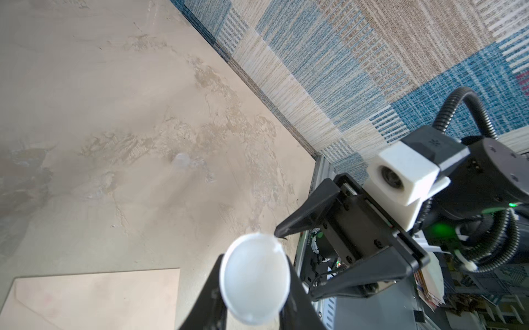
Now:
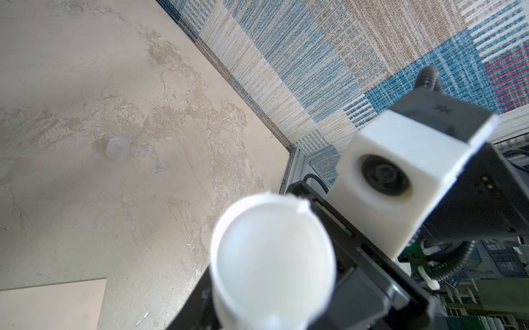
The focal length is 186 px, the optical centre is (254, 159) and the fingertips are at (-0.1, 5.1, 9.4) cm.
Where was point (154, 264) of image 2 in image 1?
[212, 259]
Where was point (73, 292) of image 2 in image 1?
[158, 278]
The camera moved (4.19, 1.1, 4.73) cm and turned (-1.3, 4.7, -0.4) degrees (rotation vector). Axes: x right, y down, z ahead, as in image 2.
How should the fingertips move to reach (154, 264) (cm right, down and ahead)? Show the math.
Match in image 1: (212, 259)
Lens distortion: small
Corrected for the turn = (212, 259) rotated by (1.3, -4.7, 0.4) degrees = (196, 255)
Shift in x = 196 - 154 = 42 px
Pixels from centre = 196 - 254 = -58 px
Depth = (focal length * move right - pixels from centre * move ahead) / shift = (186 * 4.19 - (-58) * 4.73) / 42 = (779.34 - (-274.34)) / 42 = 1053.68 / 42 = 25.1 cm
Right of the camera ≈ -13.5 cm
Down from the camera ≈ 13.4 cm
From the fingertips = (right, down, depth) - fingertips = (-13.5, 13.4, 25.1) - (-0.1, 5.1, 9.4) = (-13.4, 8.3, 15.7) cm
Between the fingers? no
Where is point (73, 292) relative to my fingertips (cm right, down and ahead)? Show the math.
Match in image 1: (158, 278)
Lens distortion: small
Corrected for the turn = (158, 278) rotated by (1.3, -4.7, 0.4) degrees = (139, 277)
Shift in x = 139 - 73 = 66 px
Pixels from centre = 139 - 254 = -115 px
Depth = (focal length * move right - pixels from centre * move ahead) / shift = (186 * 4.19 - (-115) * 4.73) / 66 = (779.34 - (-543.95)) / 66 = 1323.29 / 66 = 20.0 cm
Right of the camera ≈ -19.4 cm
Down from the camera ≈ 13.5 cm
From the fingertips = (right, down, depth) - fingertips = (-19.4, 13.5, 20.0) - (-0.1, 5.1, 9.4) = (-19.3, 8.4, 10.6) cm
Between the fingers? no
